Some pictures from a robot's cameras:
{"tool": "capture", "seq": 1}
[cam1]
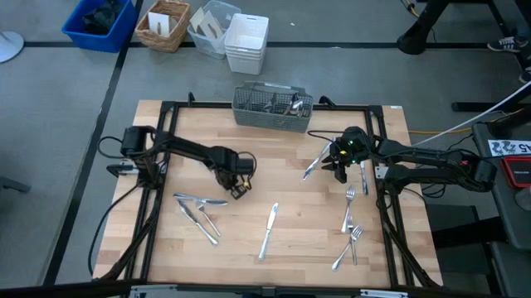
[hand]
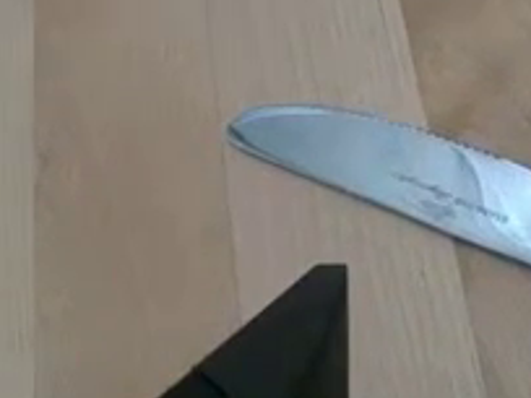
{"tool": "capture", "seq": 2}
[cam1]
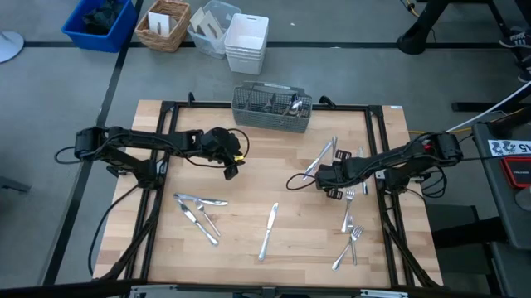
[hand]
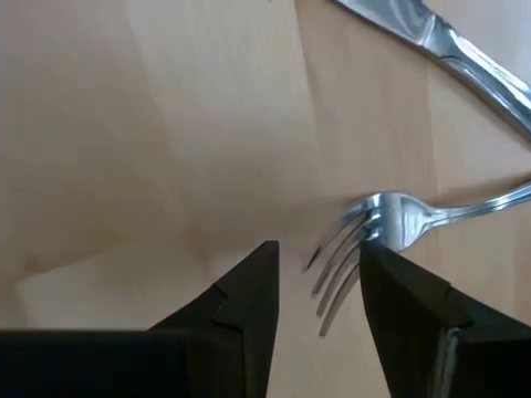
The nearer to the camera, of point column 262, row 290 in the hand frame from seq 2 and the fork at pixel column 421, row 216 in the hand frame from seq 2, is point column 262, row 290 in the hand frame from seq 2.
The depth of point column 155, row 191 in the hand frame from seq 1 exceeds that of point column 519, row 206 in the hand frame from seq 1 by 3.0 cm.
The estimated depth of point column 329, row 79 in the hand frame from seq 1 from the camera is 18.9 cm.
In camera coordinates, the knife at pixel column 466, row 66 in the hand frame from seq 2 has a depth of 12.7 cm.
